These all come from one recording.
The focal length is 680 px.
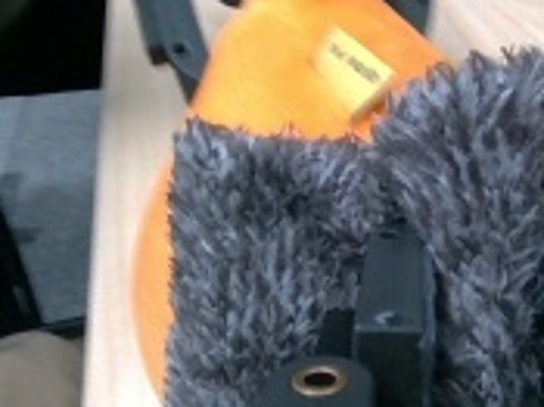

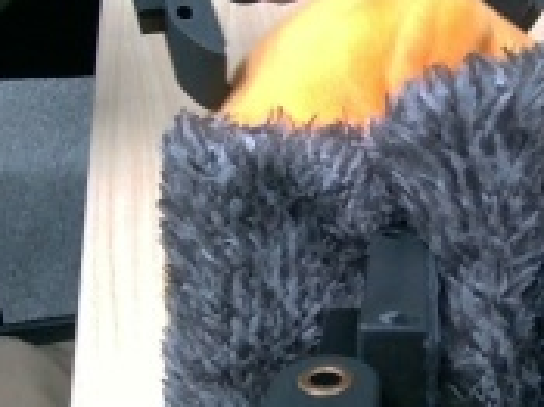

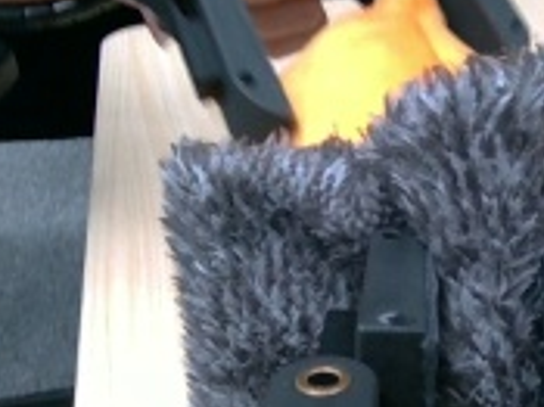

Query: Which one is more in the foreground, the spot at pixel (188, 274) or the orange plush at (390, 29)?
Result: The spot at pixel (188, 274)
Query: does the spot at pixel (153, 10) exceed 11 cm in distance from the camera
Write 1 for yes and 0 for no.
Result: 1
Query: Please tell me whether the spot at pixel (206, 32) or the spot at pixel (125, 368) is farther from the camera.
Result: The spot at pixel (125, 368)
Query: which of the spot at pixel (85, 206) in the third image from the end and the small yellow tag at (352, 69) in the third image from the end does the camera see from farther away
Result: The spot at pixel (85, 206) in the third image from the end
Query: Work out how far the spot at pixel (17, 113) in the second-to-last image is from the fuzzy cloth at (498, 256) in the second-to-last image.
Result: About 167.8 cm
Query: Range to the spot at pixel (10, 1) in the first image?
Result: About 40.1 cm
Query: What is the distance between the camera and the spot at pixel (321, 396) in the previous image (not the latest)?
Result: About 6.6 cm
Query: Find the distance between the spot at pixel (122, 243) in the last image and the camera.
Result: About 33.2 cm
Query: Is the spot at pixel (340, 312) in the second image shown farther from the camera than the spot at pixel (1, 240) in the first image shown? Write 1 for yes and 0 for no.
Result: 0
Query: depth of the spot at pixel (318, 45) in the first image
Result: About 13.1 cm
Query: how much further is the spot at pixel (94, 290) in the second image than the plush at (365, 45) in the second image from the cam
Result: About 14.8 cm
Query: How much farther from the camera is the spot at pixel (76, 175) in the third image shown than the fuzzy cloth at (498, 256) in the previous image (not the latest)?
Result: 153.0 cm
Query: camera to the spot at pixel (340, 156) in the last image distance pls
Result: About 9.0 cm
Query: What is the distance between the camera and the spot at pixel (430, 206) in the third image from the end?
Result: About 8.5 cm
